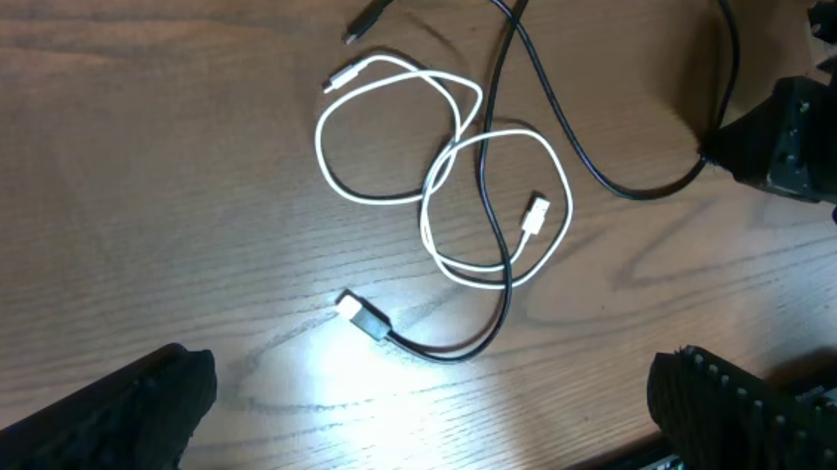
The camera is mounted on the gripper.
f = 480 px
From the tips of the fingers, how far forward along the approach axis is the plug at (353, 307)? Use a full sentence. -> Counting only the direction the gripper points, the plug at (353, 307) is ahead of the jaw tips by 19.1 centimetres.
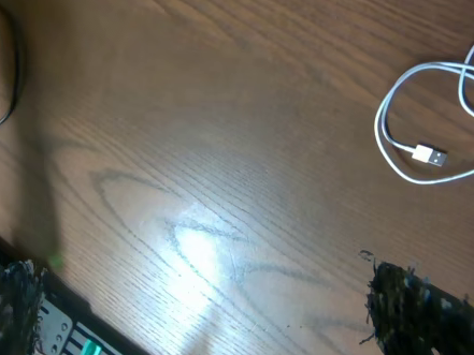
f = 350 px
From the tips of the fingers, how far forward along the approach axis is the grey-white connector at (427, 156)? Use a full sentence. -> Counting only the direction the gripper points, the grey-white connector at (427, 156) is ahead of the jaw tips by 23.1 centimetres.
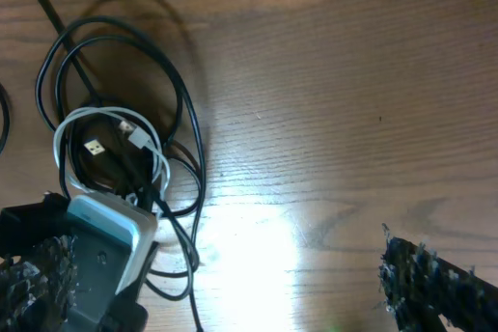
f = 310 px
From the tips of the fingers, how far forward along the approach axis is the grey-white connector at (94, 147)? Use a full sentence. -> Counting only the direction the gripper points, the grey-white connector at (94, 147) is ahead of the jaw tips by 19.7 centimetres.
